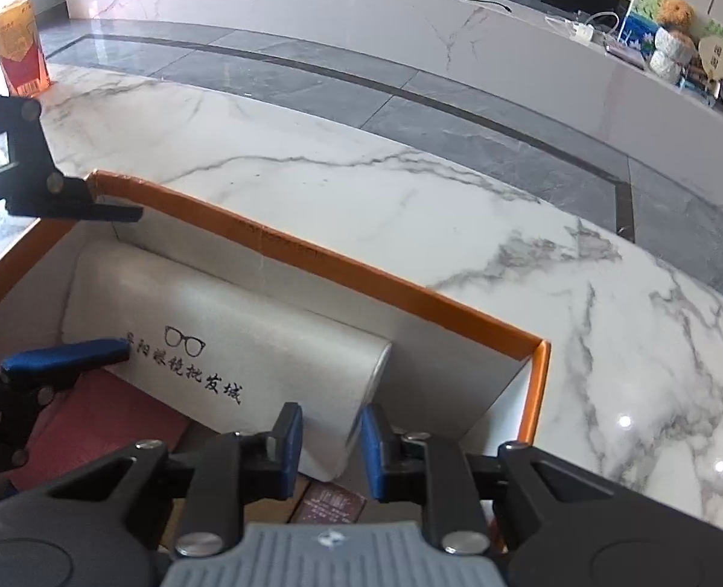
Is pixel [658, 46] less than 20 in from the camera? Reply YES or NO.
NO

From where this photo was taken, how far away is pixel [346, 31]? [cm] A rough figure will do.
151 cm, roughly.

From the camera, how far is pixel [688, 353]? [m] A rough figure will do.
About 0.30 m from the camera.

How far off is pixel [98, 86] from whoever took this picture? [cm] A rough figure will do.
I'd estimate 47 cm.

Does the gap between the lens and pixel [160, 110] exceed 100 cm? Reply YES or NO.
NO

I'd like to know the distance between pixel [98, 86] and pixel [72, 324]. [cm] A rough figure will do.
I'd say 43 cm.

